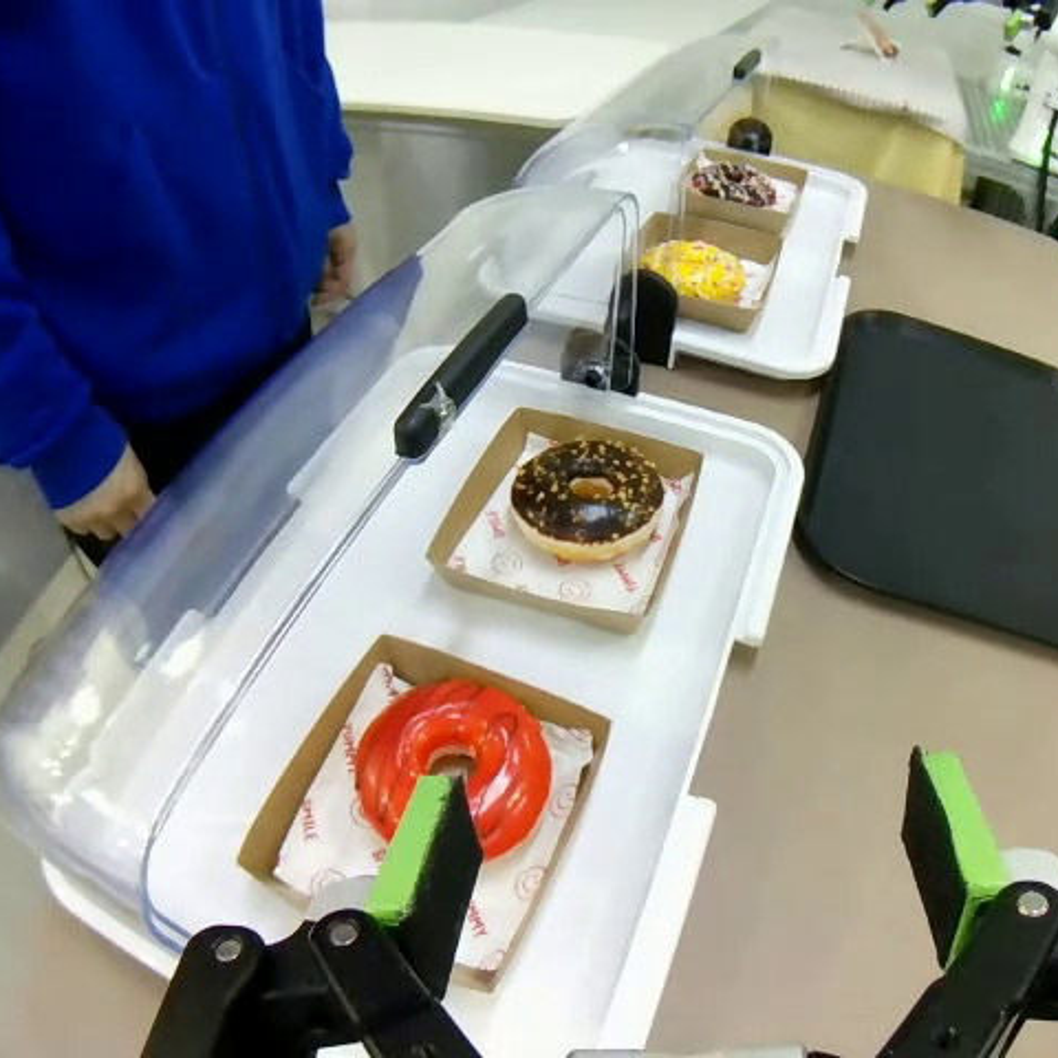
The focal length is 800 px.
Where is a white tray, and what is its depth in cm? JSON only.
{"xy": [792, 340], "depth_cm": 66.4}
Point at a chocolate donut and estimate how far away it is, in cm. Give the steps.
Location: (587, 501)
Opposite edges: (512, 500), (662, 500)
Span in pixels = 662 - 512 = 150 px
Physical span ≈ 9.1 cm
Depth = focal length · physical span / span in pixels = 800 · 9.1 / 150 = 48.5 cm
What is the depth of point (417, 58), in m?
1.34
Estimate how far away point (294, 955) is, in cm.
9.1
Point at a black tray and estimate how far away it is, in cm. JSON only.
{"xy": [964, 490], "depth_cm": 56.4}
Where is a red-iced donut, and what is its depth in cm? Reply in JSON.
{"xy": [455, 717], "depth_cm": 36.4}
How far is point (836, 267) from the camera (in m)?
0.73
